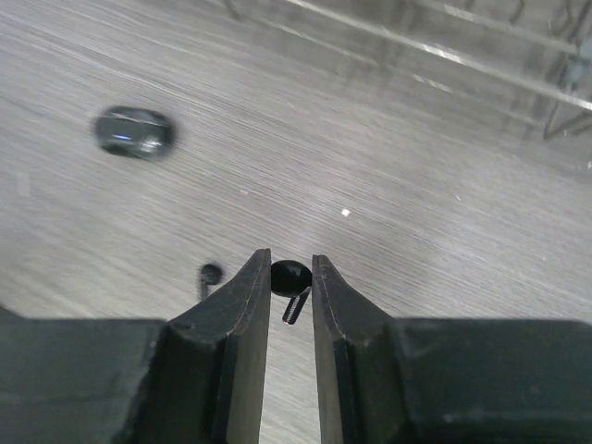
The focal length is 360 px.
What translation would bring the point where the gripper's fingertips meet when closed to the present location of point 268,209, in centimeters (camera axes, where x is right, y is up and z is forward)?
(-1.9, 2.7, 13.0)

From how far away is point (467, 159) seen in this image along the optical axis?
0.26m

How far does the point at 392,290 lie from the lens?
0.26 metres

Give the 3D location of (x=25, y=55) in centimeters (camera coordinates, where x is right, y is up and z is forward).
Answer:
(-24.7, 15.0, 32.6)

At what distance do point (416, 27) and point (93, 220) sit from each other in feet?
0.99

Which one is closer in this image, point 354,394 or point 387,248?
point 354,394

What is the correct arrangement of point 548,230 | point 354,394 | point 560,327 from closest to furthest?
1. point 560,327
2. point 354,394
3. point 548,230

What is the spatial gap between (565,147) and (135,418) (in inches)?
12.10

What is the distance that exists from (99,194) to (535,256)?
1.110 ft

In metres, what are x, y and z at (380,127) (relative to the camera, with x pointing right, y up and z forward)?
(0.063, 0.071, 0.273)

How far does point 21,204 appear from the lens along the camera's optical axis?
0.31m

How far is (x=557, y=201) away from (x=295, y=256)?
0.19 metres

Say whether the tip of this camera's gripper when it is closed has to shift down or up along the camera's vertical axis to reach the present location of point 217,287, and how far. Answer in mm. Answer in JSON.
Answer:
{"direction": "down", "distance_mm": 32}

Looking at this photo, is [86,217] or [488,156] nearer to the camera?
[488,156]

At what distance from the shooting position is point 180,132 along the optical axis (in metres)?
0.29

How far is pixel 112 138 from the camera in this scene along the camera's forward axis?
278 millimetres

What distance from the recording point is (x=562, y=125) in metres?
0.26

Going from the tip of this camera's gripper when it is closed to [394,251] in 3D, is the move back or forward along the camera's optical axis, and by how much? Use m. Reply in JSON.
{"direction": "forward", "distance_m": 0.114}

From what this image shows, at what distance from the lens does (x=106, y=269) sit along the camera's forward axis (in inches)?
11.57

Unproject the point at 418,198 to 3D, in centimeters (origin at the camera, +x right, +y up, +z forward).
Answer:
(8.8, 1.7, 26.4)

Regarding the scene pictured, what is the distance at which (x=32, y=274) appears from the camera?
30.4 cm

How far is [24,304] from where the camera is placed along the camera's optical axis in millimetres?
302

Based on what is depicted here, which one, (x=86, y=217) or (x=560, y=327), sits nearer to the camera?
(x=560, y=327)

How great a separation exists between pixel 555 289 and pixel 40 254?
400 mm

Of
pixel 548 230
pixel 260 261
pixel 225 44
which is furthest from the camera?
pixel 225 44

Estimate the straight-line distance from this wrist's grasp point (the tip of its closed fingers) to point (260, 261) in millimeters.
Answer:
20

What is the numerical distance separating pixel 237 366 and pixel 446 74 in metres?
0.27
